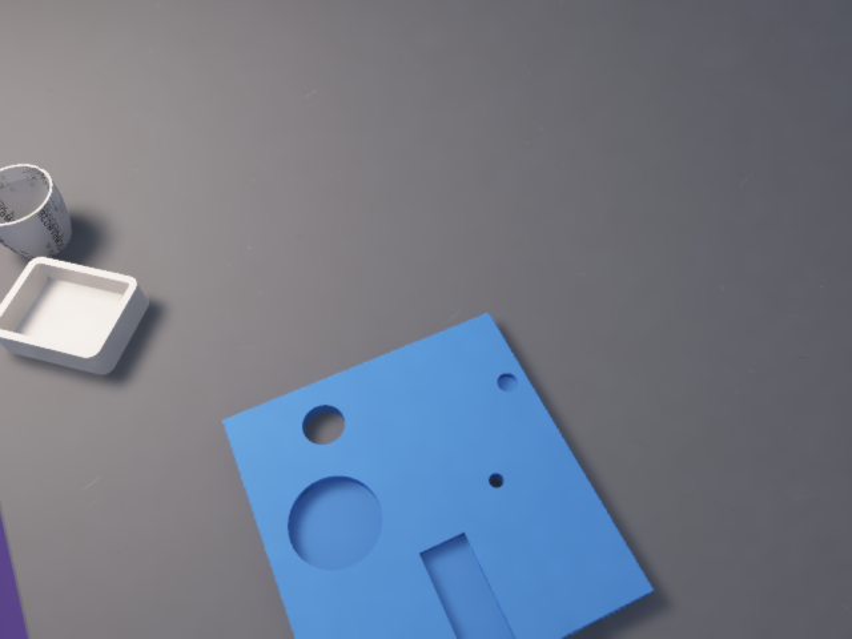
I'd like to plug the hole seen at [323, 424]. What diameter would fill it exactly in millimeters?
23 mm
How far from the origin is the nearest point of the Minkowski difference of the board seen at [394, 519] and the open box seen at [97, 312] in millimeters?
78 mm
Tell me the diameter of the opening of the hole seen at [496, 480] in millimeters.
8 mm
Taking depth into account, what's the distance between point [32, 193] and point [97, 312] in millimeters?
98 mm
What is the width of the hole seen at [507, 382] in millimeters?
11 mm
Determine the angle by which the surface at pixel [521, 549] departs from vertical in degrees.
90°
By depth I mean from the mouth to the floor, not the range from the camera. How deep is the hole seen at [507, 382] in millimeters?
5 mm
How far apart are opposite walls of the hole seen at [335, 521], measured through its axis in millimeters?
46 mm
